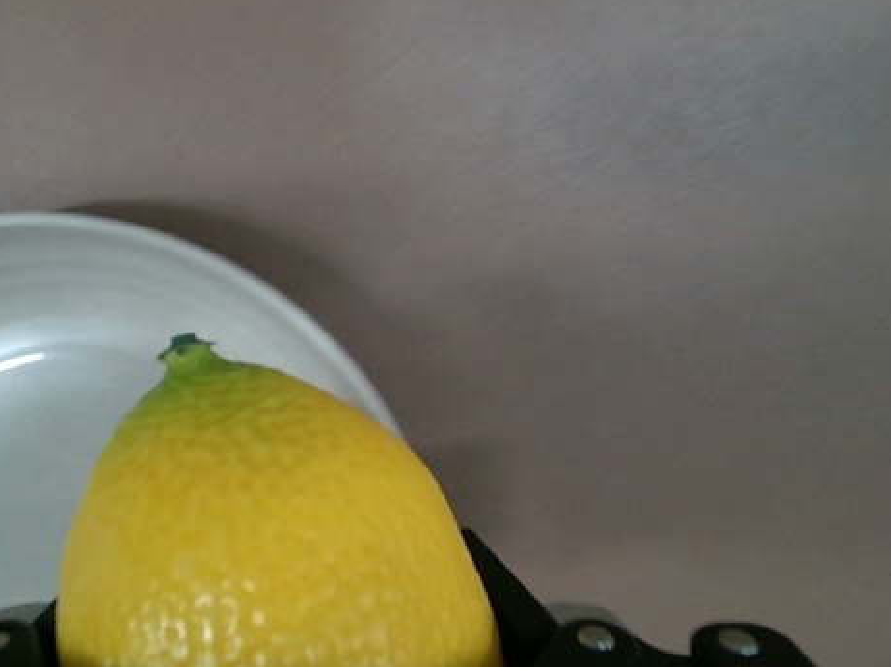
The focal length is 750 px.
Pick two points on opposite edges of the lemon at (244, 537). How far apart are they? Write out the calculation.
Actual span ~ 5.7 cm
Endpoints: (70, 537), (461, 537)
Span in the image = 461 - 70 = 391 px
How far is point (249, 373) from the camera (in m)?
0.12
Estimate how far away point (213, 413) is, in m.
0.11
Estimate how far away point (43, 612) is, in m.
0.12
